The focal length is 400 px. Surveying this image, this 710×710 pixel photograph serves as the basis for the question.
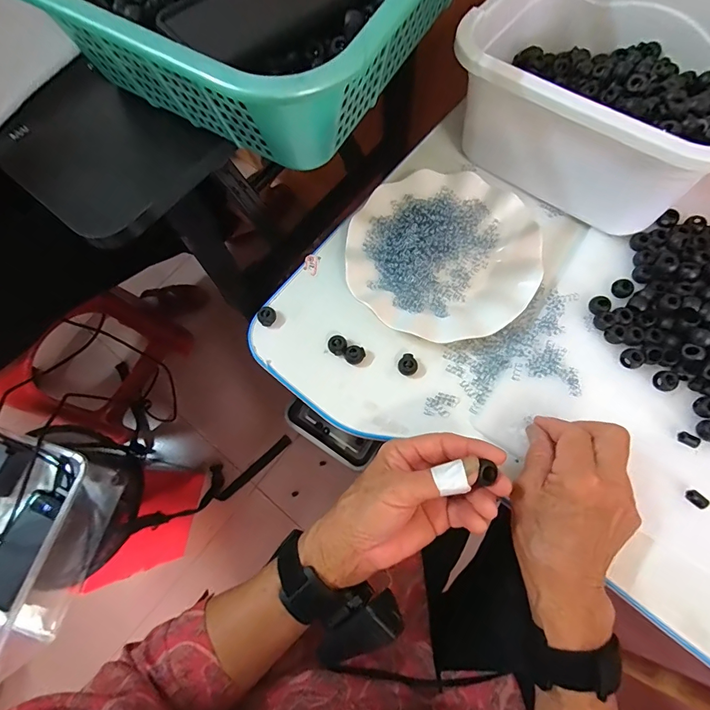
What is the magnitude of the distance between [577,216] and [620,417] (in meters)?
0.208

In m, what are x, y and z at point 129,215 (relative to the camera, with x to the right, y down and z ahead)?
(-0.176, -0.110, 0.311)

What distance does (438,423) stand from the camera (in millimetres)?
353

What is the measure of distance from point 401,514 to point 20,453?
0.676 m

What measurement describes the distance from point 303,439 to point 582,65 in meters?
0.862

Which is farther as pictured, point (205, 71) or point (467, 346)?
point (467, 346)

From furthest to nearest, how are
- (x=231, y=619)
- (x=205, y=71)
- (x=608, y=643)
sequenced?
(x=231, y=619), (x=608, y=643), (x=205, y=71)

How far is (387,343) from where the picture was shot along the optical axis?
377 mm

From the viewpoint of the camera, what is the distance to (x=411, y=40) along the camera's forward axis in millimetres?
336

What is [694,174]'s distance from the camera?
31.6cm

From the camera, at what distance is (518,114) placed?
360 mm

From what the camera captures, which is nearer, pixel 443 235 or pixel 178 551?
pixel 443 235

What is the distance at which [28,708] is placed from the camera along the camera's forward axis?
0.816 ft

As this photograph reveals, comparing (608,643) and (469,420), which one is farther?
(469,420)

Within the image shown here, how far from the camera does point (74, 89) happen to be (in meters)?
0.366

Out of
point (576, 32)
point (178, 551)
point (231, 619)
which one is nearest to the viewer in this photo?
point (231, 619)

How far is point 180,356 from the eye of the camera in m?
1.040

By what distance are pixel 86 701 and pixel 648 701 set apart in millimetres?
1212

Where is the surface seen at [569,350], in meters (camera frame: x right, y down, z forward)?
(0.192, -0.004, 0.356)

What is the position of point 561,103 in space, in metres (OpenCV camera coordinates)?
(0.165, -0.201, 0.316)

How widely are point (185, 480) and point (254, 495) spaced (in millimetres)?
165

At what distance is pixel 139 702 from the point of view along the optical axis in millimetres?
260

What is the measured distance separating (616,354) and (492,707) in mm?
329
